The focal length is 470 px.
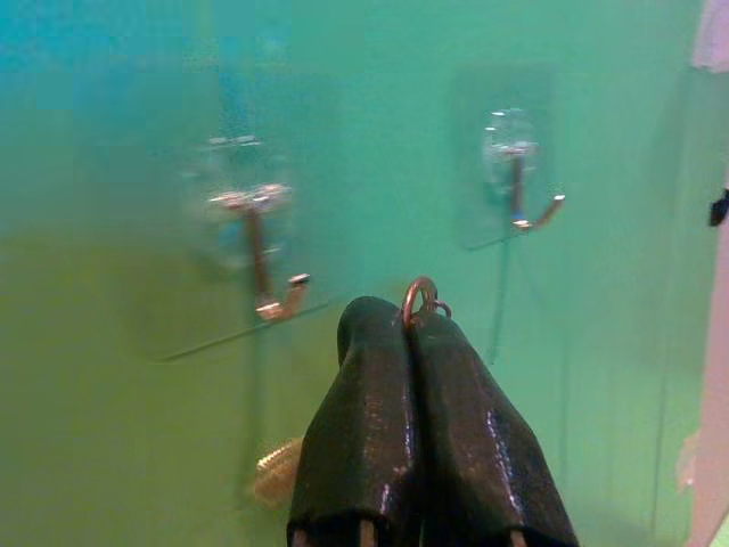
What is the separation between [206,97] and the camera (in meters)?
0.102

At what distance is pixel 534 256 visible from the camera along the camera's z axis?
0.190 meters

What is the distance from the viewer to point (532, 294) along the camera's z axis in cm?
19.4

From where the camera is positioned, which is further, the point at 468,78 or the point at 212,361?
the point at 468,78

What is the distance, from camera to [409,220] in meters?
0.147

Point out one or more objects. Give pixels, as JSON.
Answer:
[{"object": "key ring", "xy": [420, 299]}]

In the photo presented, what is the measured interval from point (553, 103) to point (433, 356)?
0.482 feet

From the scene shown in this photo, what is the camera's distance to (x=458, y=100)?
0.502ft

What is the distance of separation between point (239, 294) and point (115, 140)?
42mm

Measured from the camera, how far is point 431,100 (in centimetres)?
14.6

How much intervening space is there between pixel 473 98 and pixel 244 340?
0.109 meters

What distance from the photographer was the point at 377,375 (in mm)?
69

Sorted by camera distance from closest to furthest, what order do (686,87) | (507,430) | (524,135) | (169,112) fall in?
1. (507,430)
2. (169,112)
3. (524,135)
4. (686,87)

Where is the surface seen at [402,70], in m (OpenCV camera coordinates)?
(0.010, -0.060, 0.137)

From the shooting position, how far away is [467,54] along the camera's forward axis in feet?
0.499

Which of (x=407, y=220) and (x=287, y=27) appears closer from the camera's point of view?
(x=287, y=27)

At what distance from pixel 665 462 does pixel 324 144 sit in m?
0.354

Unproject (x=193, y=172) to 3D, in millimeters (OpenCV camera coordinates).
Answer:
(-38, -22, 103)
